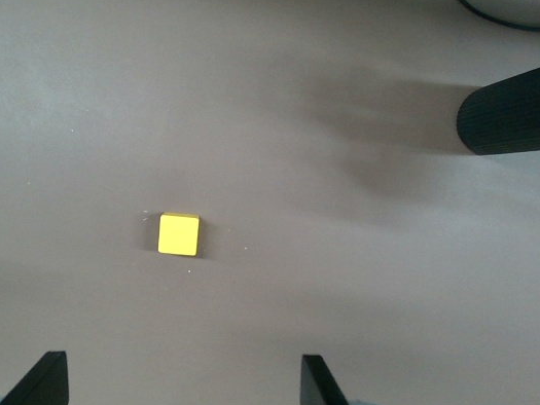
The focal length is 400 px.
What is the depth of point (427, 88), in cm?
55.4
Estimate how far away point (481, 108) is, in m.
0.50
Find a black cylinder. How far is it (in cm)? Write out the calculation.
Position in the image: (498, 119)
Edge pixels: (497, 83), (502, 152)
Apparent size = √((502 - 497)² + (152 - 83)²) = 69 px
Actual size ≈ 8.7 cm
Depth = focal length · actual size / apparent size = 400 · 8.7 / 69 = 50.4 cm
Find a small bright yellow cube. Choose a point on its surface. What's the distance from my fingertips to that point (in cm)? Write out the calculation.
Where the fingertips would meet: at (188, 364), depth ≈ 16.4 cm
Small bright yellow cube: at (178, 228), depth ≈ 51.6 cm
Ahead = object depth - fingertip depth = 51.6 - 16.4 = 35.2 cm
Right of the fingertips ≈ -3.6 cm
Down from the fingertips ≈ -4.8 cm
Total distance = √(ahead² + right² + down²) = √(35.2² + (-3.6)² + (-4.8)²) = 35.7 cm
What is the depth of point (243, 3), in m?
0.54
